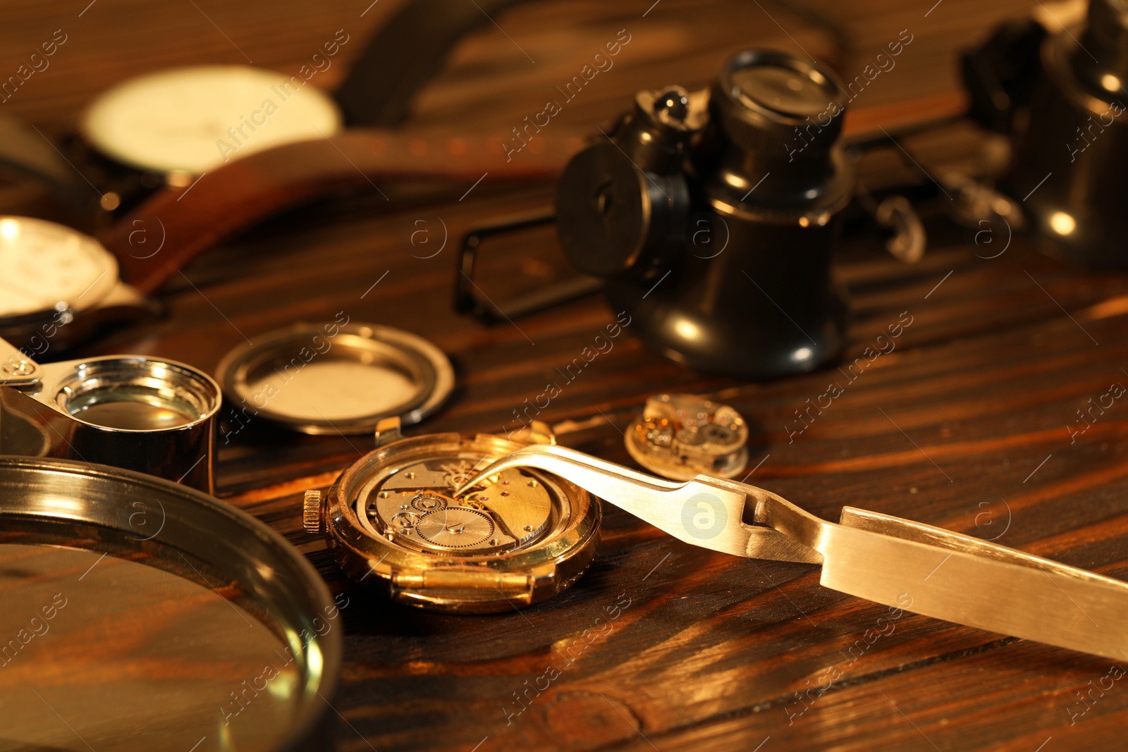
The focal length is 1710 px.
The segment joining the white watch dial at 206,118 and the magnifier glass lens at 780,89 has a length of 11.5 cm.
The estimated depth of the surface at 524,155 from the camera is 29.5 cm.
The estimated depth of the small watch movement part from the camera is 23.1 cm.
The magnifier glass lens at 780,89 sits 24.2 cm from the camera.
The z-distance from the camera to the black eye loupe at 721,218 is 24.1 cm.
